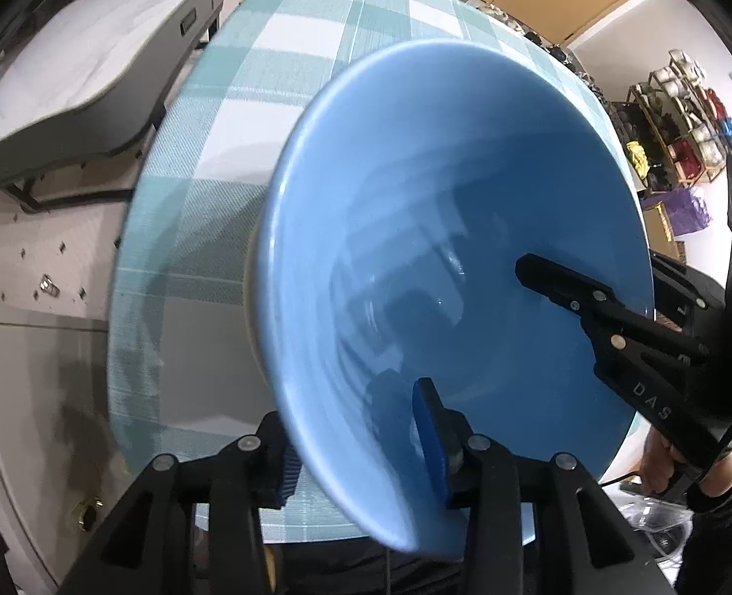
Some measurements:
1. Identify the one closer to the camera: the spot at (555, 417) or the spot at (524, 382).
That would be the spot at (555, 417).
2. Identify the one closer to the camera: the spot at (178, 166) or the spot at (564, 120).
That would be the spot at (564, 120).
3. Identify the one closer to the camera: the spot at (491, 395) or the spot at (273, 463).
That would be the spot at (273, 463).
